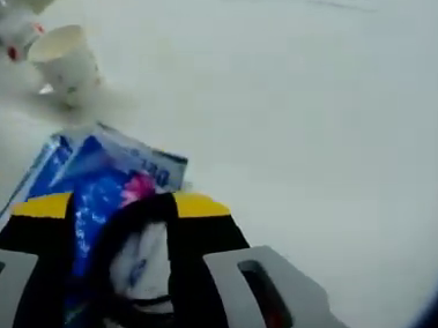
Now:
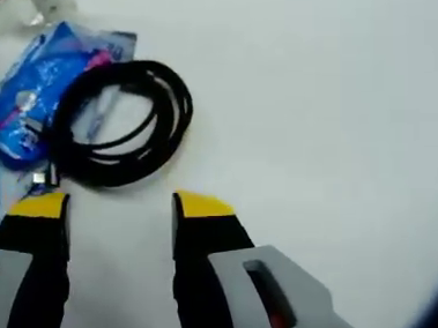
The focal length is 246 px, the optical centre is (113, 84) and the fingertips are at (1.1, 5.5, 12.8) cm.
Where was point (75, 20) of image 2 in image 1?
[102, 111]
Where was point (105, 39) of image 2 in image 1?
[145, 157]
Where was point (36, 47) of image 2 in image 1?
[56, 154]
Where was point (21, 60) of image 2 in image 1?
[39, 165]
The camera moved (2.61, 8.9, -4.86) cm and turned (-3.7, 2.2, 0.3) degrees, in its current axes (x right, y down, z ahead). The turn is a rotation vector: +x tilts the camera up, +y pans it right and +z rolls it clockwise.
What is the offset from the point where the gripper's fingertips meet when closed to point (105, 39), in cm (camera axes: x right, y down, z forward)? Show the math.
In image 1: (145, 157)
Lens distortion: small
Corrected for the turn = (145, 157) rotated by (3.7, -2.2, -0.3) degrees = (135, 140)
Parallax in y = 140 - 39 = 101 px
Pixels from centre = 140 - 84 = 56 px
Depth = (focal length * move down - pixels from centre * move ahead) / parallax = (246 * 8.9 - 56 * (-4.86)) / 101 = (2189.4 - (-272.16)) / 101 = 2461.56 / 101 = 24.4 cm
Right of the camera = (x - centre x) * depth / focal length = (105 - 113) * 24.4 / 246 = -0.8 cm
Down from the camera = (y - centre y) * depth / focal length = (39 - 84) * 24.4 / 246 = -4.5 cm
Offset = (right, down, depth) - fingertips = (-0.8, -4.5, 24.4) - (1.1, 5.5, 12.8) = (-1.9, -10.0, 11.6) cm
Is that point where the fingertips would close? no
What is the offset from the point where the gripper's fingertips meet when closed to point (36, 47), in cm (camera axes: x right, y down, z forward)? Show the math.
In image 1: (56, 154)
Lens distortion: small
Corrected for the turn = (56, 154) rotated by (3.7, -2.2, -0.3) degrees = (47, 138)
Parallax in y = 138 - 47 = 91 px
Pixels from centre = 138 - 84 = 54 px
Depth = (focal length * move down - pixels from centre * move ahead) / parallax = (246 * 8.9 - 54 * (-4.86)) / 91 = (2189.4 - (-262.44)) / 91 = 2451.84 / 91 = 26.9 cm
Right of the camera: about -8.8 cm
Down from the camera: about -4.2 cm
Offset = (right, down, depth) - fingertips = (-8.8, -4.2, 26.9) - (1.1, 5.5, 12.8) = (-9.9, -9.7, 14.1) cm
Is that point where the fingertips would close? no
